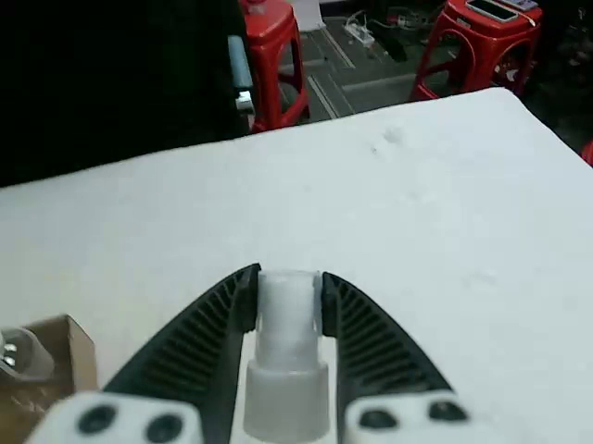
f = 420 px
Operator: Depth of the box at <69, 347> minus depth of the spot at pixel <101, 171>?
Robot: About -0.169 meters
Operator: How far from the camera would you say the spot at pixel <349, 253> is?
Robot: About 0.407 meters
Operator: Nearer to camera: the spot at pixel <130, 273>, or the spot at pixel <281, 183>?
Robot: The spot at pixel <130, 273>
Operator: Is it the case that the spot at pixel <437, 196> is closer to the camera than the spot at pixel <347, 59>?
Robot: Yes
